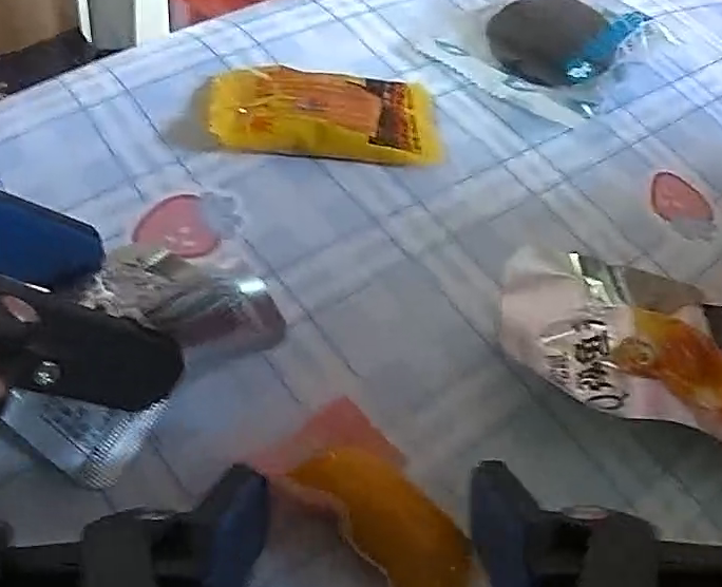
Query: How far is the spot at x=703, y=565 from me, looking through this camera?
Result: 8.1cm.
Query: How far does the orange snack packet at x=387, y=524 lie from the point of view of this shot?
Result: 15.8cm.
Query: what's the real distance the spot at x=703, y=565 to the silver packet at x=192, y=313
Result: 12.0cm.
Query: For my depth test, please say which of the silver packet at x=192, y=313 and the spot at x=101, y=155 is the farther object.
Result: The spot at x=101, y=155.
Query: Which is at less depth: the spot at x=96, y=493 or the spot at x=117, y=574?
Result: The spot at x=117, y=574.
